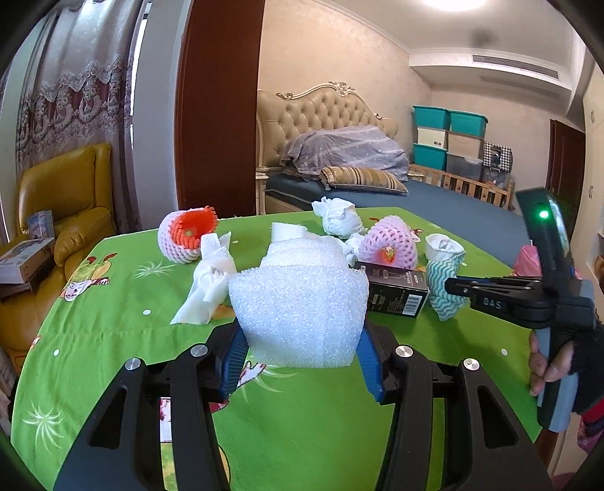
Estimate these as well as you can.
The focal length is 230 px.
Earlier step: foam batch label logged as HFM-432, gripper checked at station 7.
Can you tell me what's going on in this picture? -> A black gripper with blue pads holds a bundle of white foam over a table with a green cloth, while a person's hand holds another gripper at the right and a bed stands in the background.
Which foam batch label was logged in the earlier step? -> The foam batch label logged was HFM-432.
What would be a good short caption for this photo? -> Gripping white foam in a bedroom
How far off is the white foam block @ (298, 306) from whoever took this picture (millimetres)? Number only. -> 92
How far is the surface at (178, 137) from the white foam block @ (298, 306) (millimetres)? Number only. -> 719
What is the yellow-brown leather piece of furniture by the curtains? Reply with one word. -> Armchair
